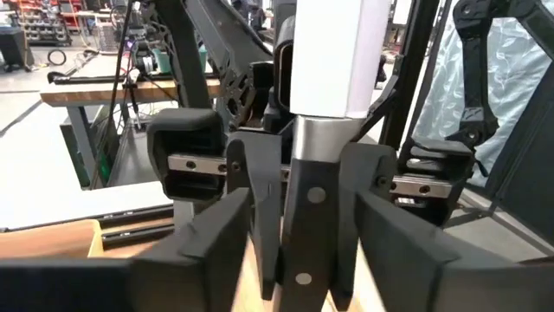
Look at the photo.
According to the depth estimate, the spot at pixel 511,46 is 1.84 meters from the camera.
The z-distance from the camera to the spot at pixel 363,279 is 0.43 meters.
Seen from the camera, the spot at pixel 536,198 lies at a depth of 1.84 meters.
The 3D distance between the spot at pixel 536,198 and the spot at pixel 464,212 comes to 0.42 meters.
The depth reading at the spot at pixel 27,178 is 2.09 meters.
